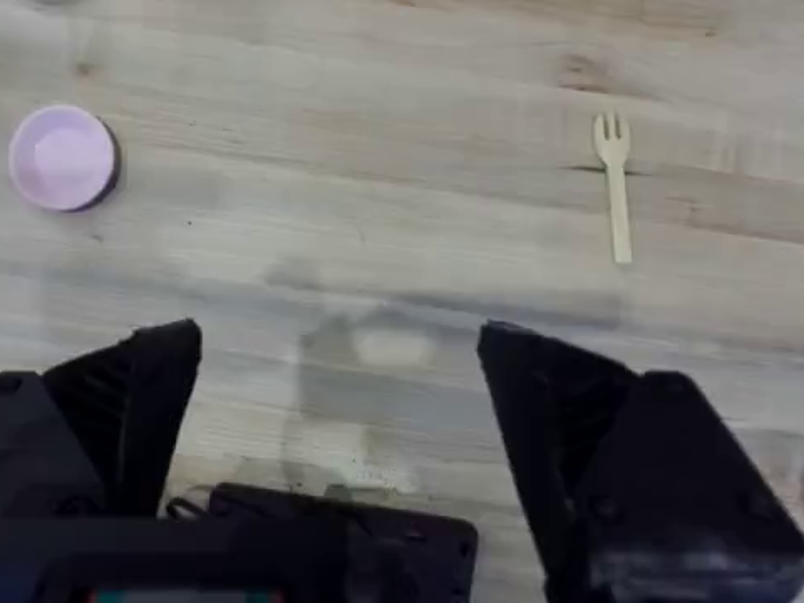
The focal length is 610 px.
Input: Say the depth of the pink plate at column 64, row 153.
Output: 46.7 cm
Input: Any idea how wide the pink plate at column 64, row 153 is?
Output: 8.1 cm
